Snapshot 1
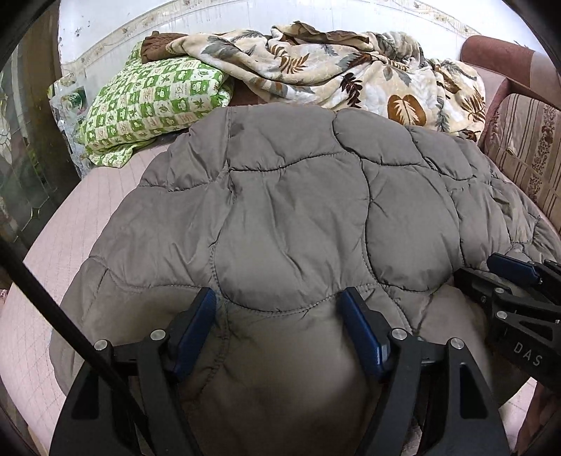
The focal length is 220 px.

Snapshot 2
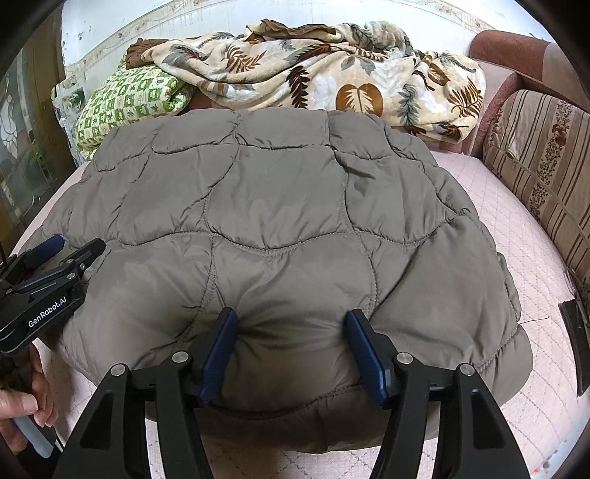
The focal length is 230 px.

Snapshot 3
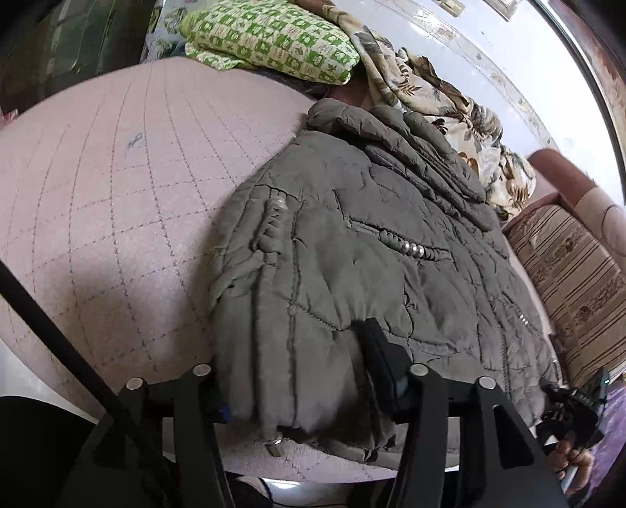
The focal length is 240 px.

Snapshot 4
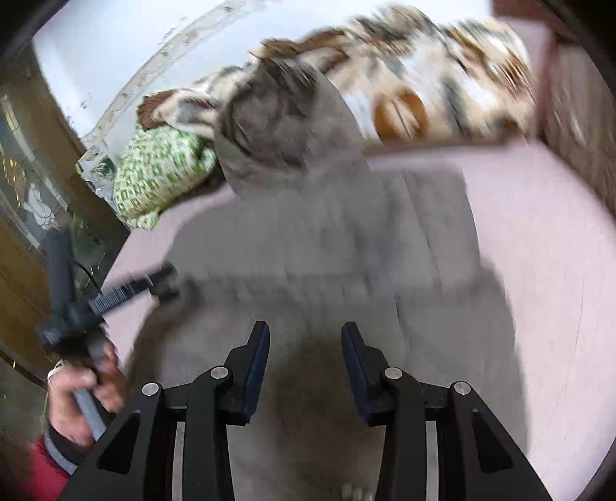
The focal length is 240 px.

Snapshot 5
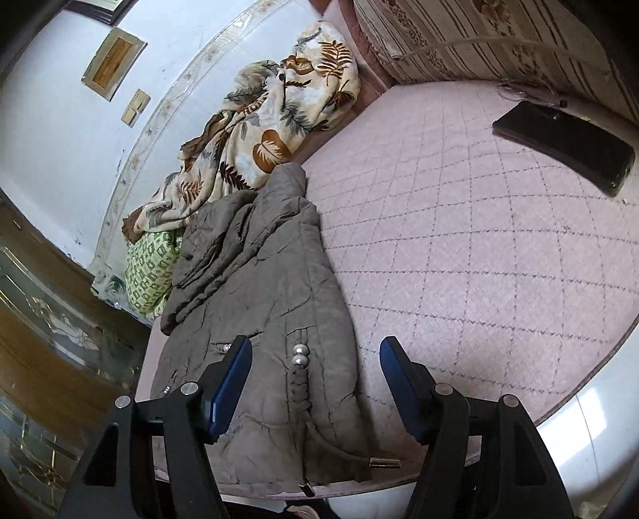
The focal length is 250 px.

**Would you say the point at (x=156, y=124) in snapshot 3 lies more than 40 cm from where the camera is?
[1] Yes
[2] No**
[2]

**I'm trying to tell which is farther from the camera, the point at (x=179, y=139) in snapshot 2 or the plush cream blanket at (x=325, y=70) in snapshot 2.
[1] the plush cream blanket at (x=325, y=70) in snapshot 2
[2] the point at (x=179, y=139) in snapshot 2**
[1]

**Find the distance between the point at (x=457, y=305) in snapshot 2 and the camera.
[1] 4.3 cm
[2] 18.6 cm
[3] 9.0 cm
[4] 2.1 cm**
[3]

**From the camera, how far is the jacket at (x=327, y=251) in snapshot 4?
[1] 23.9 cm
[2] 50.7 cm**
[1]

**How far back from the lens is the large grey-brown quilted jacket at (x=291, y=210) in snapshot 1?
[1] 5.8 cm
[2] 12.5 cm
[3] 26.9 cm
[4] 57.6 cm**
[2]

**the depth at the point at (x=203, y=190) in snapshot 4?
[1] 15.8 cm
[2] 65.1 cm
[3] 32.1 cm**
[2]

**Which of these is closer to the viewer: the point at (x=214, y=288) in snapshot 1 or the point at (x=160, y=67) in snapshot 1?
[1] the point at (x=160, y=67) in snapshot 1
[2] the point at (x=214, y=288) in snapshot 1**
[2]

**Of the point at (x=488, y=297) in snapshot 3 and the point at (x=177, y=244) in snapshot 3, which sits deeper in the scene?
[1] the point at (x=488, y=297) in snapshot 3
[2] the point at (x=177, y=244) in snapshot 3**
[1]

